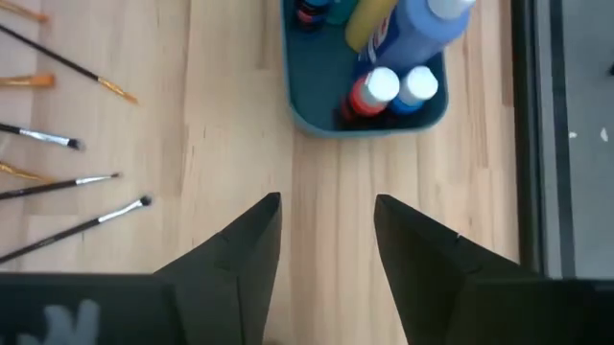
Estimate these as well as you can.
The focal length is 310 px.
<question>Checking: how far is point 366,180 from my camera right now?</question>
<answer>34.3 cm</answer>
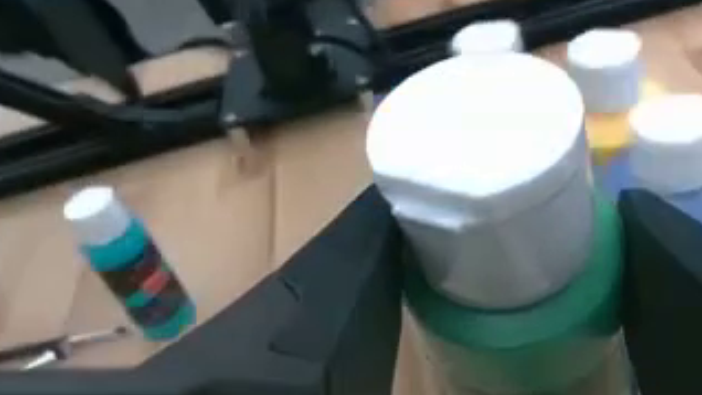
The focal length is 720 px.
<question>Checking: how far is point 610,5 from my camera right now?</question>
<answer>55.6 cm</answer>
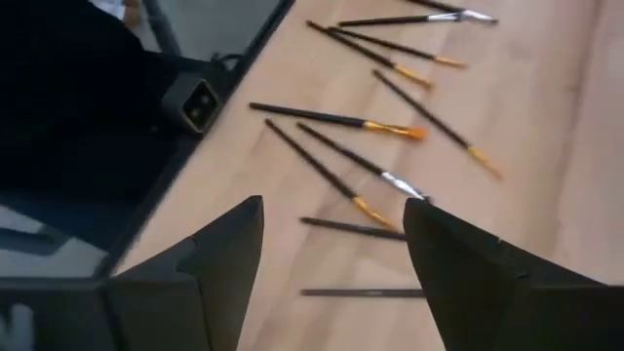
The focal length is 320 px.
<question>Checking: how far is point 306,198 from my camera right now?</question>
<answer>29.4 cm</answer>
